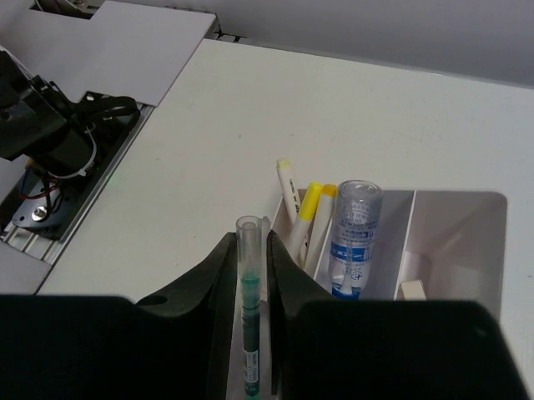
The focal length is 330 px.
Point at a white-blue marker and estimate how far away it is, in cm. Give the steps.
Pixel: (355, 237)
Endpoints: (331, 235), (373, 243)
Size in pixels = √((373 − 331)² + (243 − 235)²) = 43 px
True size ≈ 3.0 cm
Depth = focal length × true size / size in pixels = 330 × 3.0 / 43 = 23.0 cm
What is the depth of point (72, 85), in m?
0.48
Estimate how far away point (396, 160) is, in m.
0.36
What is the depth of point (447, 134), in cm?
36.5
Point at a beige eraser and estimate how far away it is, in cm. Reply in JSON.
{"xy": [413, 289], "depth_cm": 24.5}
